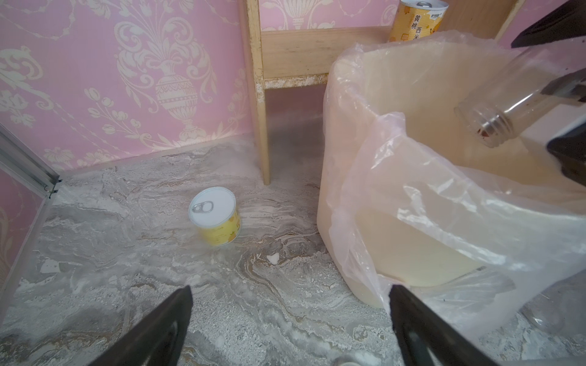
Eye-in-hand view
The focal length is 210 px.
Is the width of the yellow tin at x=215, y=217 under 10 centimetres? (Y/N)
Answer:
Y
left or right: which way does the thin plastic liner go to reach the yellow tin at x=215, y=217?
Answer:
left
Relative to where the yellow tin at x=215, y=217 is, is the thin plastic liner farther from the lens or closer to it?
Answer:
closer
